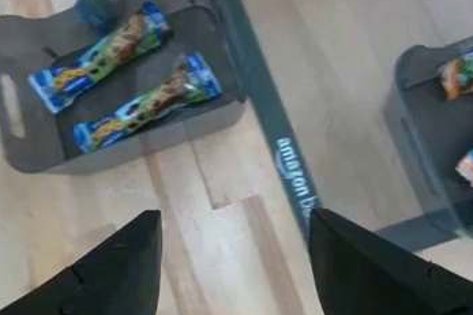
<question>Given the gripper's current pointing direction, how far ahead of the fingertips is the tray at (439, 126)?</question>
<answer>245 millimetres</answer>
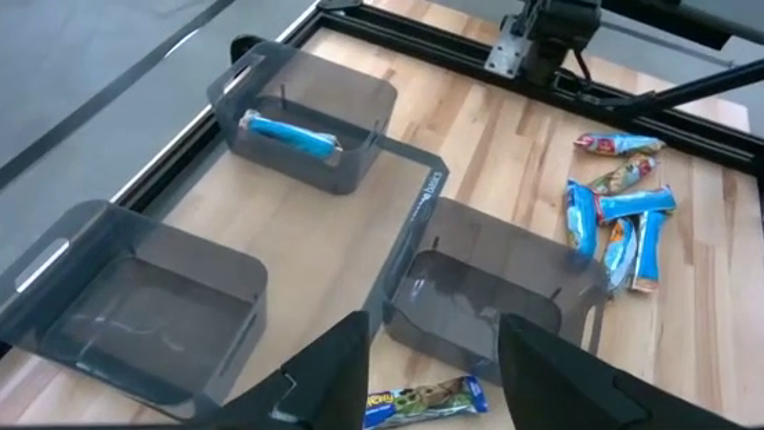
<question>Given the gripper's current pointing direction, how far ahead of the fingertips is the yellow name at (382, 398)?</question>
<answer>234 millimetres</answer>
